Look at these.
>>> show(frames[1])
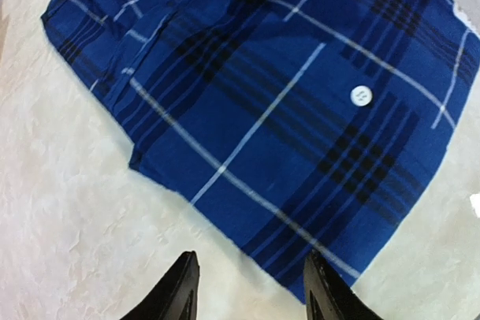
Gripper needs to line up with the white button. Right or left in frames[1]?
right
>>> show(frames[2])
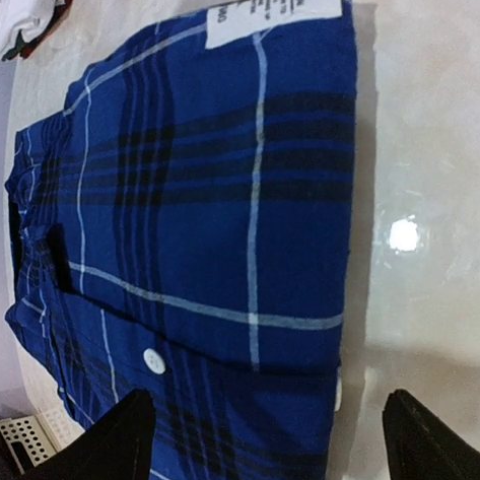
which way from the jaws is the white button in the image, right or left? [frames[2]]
left
